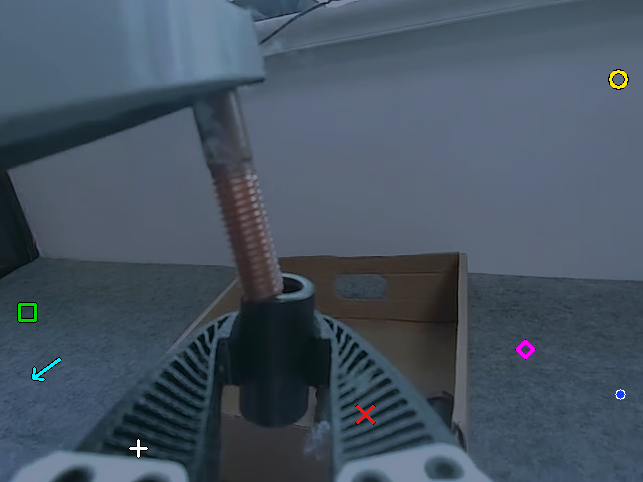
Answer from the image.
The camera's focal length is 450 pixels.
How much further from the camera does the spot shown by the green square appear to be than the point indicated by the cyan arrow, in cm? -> roughly 14.1 centimeters
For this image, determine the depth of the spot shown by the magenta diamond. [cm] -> roughly 33.7 centimeters
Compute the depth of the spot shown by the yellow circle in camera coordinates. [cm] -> roughly 34.5 centimeters
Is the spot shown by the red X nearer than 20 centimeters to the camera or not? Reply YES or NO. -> YES
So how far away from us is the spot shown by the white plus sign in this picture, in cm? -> roughly 8.0 centimeters
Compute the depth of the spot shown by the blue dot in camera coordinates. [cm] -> roughly 28.6 centimeters
